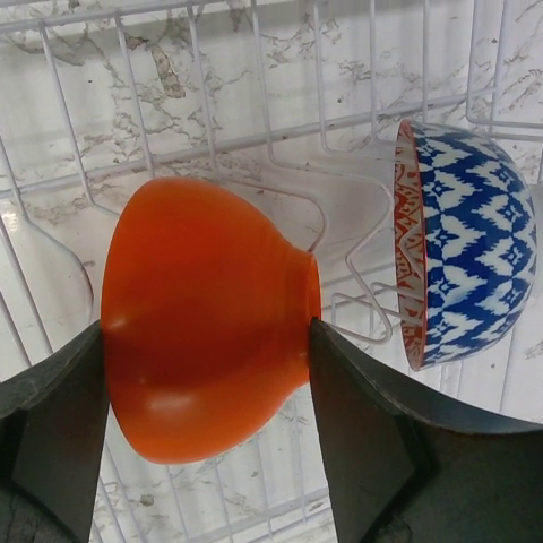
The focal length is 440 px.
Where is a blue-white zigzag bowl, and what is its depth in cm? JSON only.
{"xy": [463, 242], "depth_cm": 15.6}
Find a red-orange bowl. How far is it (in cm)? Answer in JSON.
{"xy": [203, 318], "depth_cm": 13.3}
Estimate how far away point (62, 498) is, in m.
0.095
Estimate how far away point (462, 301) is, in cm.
16.0
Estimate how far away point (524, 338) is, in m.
0.368
